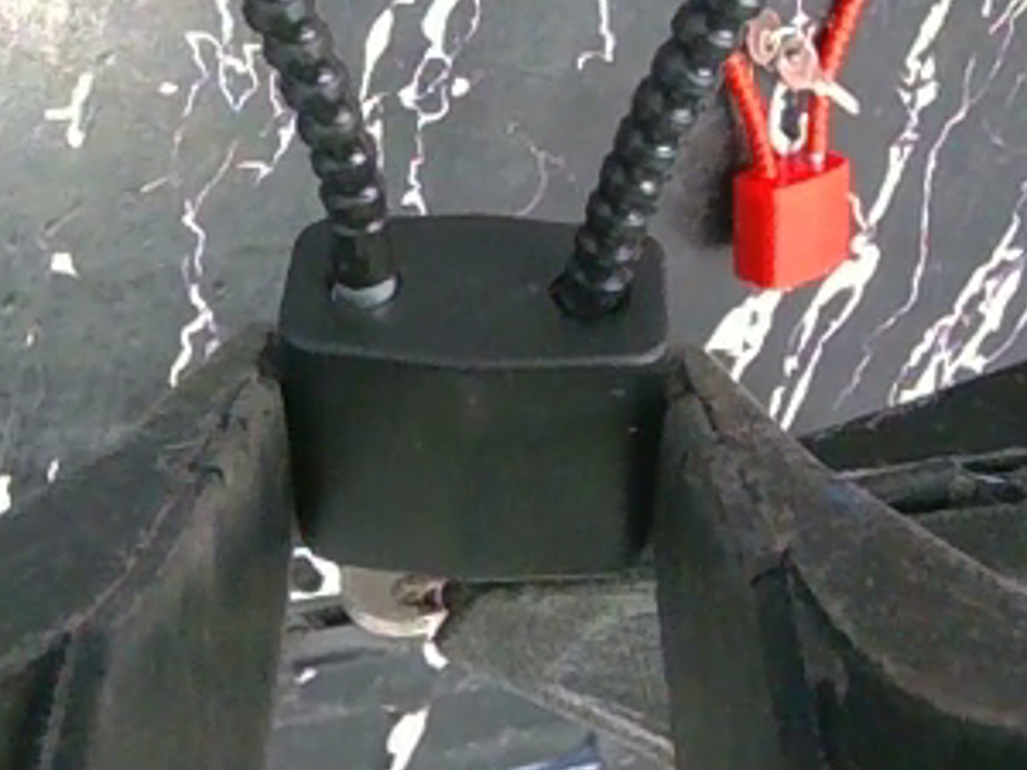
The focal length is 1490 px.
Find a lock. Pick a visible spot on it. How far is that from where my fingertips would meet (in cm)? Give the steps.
Where the fingertips would meet: at (470, 368), depth ≈ 14.9 cm
Lock: at (789, 193), depth ≈ 40.2 cm
Ahead = object depth - fingertip depth = 40.2 - 14.9 = 25.3 cm
Right of the fingertips ≈ 8.2 cm
Down from the fingertips ≈ -1.7 cm
Total distance = sqrt(ahead^2 + right^2 + down^2) = sqrt(25.3^2 + 8.2^2 + (-1.7)^2) = 26.6 cm
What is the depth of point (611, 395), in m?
0.125
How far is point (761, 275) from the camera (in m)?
0.409
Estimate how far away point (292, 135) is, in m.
0.326
